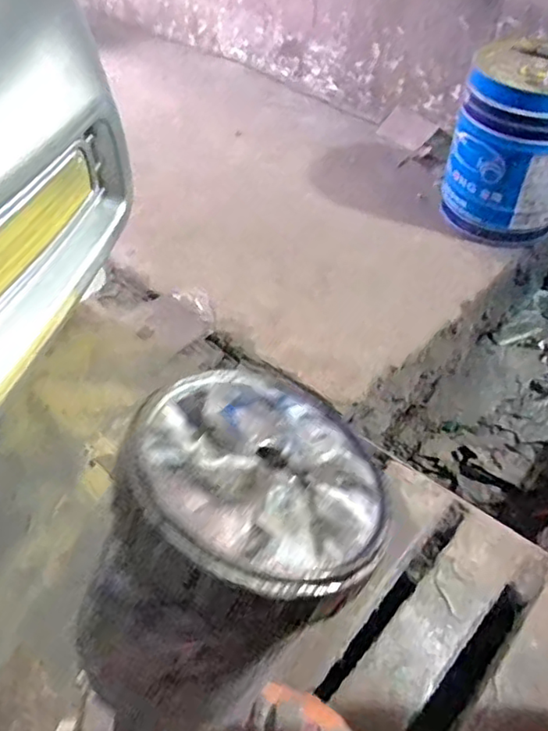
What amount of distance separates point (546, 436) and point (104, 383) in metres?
0.910

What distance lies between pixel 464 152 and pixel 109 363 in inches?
33.98

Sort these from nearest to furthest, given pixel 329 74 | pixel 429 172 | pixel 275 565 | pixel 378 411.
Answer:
pixel 275 565, pixel 378 411, pixel 429 172, pixel 329 74

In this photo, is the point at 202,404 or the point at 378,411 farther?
the point at 378,411

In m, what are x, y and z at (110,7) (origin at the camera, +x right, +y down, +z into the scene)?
(-0.662, -1.452, 2.439)

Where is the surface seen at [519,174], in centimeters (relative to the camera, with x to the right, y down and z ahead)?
(51.4, -39.9, 123.8)

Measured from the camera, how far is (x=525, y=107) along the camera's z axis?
115.6 cm

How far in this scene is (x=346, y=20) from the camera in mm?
1730

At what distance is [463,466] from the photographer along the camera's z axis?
1204 millimetres

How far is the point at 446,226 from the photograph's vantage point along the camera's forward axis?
1.600 metres

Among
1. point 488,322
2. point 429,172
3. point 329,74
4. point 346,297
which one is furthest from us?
point 329,74

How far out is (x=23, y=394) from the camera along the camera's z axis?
1033 mm

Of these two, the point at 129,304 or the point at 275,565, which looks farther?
the point at 129,304

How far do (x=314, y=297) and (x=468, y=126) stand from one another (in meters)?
0.493

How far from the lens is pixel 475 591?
2.695ft

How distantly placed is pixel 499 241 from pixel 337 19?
0.901 meters

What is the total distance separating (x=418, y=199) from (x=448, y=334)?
0.544 m

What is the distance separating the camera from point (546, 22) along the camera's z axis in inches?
55.23

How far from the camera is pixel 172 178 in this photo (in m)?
1.364

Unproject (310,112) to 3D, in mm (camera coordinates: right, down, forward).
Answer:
(106, -737, 1737)

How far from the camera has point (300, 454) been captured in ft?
0.727

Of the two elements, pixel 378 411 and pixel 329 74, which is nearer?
pixel 378 411

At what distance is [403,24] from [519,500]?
1269mm
